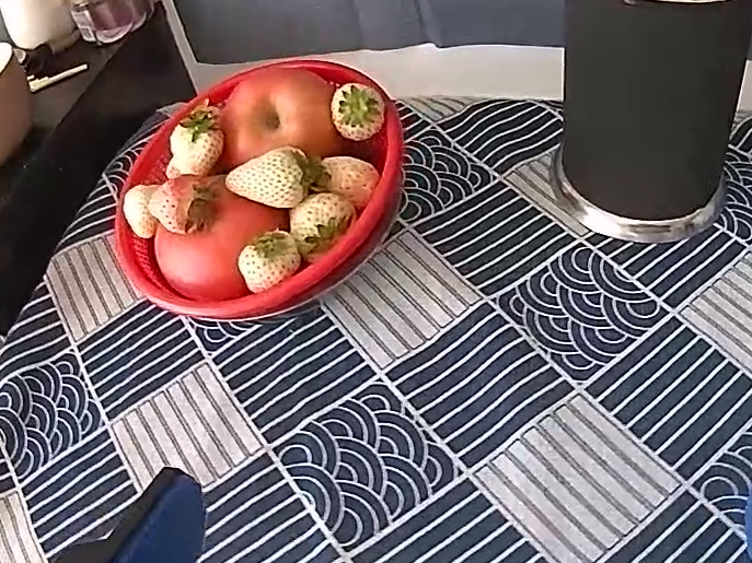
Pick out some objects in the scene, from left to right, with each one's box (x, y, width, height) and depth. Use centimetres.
white strawberry: [123, 185, 36, 54], 35.4 cm
red apple: [153, 176, 136, 126], 33.2 cm
white strawberry: [171, 105, 53, 70], 34.2 cm
red apple: [220, 67, 125, 101], 35.7 cm
white strawberry: [225, 146, 98, 64], 32.8 cm
white strawberry: [238, 231, 64, 62], 32.0 cm
white strawberry: [289, 193, 67, 67], 33.2 cm
white strawberry: [322, 155, 58, 55], 35.0 cm
white strawberry: [331, 83, 54, 58], 35.5 cm

